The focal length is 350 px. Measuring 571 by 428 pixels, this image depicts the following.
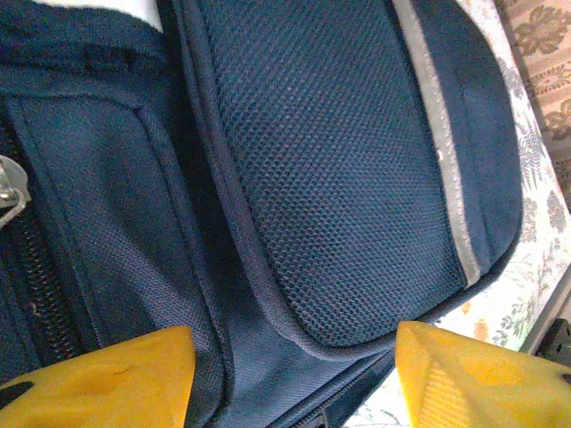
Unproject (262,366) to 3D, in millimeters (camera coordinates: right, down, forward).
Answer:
(-9, 53, 122)

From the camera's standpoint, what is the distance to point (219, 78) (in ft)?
0.318

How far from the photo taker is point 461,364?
2.74 inches

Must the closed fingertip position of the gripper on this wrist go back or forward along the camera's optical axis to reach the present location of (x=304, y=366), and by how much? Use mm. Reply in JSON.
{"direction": "forward", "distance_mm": 39}

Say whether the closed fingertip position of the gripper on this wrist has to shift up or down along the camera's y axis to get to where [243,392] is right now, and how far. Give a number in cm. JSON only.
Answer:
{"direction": "down", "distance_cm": 2.7}

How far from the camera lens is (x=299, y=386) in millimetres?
134

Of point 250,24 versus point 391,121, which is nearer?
point 250,24

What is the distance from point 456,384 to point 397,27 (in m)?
0.144

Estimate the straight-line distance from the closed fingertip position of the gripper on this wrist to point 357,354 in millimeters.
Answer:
31

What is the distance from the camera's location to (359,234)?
11.9 cm

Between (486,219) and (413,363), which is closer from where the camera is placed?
(413,363)

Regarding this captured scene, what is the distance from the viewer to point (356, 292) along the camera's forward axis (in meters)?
0.116

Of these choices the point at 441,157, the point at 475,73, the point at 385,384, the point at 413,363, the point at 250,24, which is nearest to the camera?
the point at 413,363

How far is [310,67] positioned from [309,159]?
0.032m

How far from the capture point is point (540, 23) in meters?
0.503

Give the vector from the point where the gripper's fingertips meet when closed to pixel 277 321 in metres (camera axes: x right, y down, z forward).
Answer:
(-0.005, -0.002, 0.010)

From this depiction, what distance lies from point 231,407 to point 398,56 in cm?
14.9

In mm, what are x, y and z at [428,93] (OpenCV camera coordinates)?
(61, -53, 151)

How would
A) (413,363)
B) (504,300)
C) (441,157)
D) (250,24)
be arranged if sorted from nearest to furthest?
(413,363) < (250,24) < (441,157) < (504,300)

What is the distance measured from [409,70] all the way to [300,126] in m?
0.070

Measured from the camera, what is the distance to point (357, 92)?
0.416ft

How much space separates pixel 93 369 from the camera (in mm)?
72

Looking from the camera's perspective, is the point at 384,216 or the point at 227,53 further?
the point at 384,216

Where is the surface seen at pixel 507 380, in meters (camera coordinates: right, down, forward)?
(0.045, 0.034, 0.070)

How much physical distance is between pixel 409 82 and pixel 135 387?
145 millimetres

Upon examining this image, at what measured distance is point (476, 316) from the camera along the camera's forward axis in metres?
0.345

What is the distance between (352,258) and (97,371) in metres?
0.078
